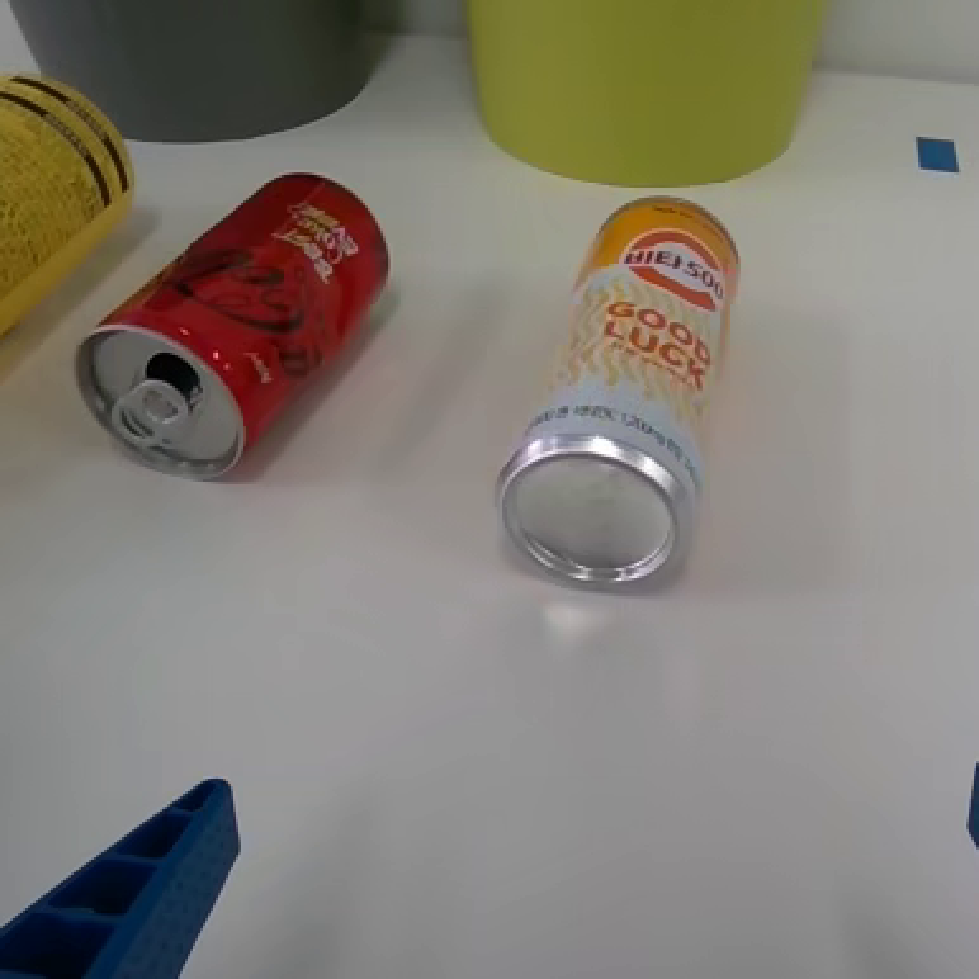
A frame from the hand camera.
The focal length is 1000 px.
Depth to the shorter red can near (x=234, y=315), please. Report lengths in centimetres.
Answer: 28.0 centimetres
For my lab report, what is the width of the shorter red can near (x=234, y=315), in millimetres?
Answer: 53 millimetres
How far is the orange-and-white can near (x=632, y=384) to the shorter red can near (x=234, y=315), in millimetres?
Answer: 117 millimetres
